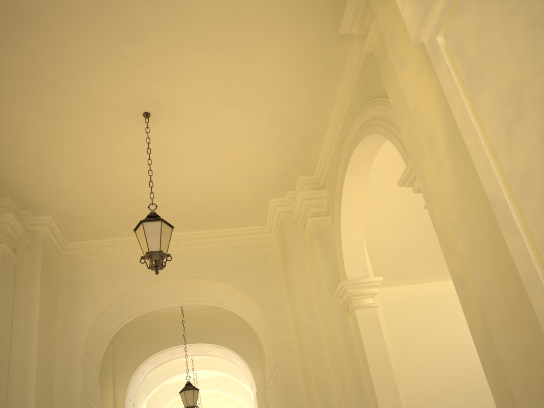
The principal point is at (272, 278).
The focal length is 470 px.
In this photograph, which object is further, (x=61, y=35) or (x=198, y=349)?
(x=198, y=349)

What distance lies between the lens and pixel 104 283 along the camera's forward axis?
9.28 m

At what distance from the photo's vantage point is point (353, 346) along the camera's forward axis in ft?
24.2

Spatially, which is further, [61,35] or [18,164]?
[18,164]

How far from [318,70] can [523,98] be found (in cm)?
508

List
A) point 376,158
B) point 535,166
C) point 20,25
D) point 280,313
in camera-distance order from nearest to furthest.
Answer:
point 535,166
point 20,25
point 376,158
point 280,313

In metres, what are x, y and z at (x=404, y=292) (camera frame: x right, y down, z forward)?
(4.26, 0.46, 14.95)

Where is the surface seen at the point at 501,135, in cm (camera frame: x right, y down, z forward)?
(97, -61, 197)

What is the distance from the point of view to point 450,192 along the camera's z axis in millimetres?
3210

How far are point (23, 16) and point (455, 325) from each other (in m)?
13.5

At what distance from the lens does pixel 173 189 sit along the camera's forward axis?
27.4 ft

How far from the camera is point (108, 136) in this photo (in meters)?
6.90

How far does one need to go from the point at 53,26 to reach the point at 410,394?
12256 mm

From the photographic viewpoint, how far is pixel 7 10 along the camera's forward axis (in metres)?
5.01

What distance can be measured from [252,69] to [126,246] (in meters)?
4.79

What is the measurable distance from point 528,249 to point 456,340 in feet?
44.5

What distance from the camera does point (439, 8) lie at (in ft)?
7.66

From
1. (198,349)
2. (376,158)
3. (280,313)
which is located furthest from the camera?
(198,349)

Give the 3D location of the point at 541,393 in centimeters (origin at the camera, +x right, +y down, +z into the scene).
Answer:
(147, 63, 254)

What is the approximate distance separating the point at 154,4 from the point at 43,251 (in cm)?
502

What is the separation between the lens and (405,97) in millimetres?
3711

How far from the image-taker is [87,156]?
23.7 feet

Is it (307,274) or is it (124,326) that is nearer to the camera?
(307,274)
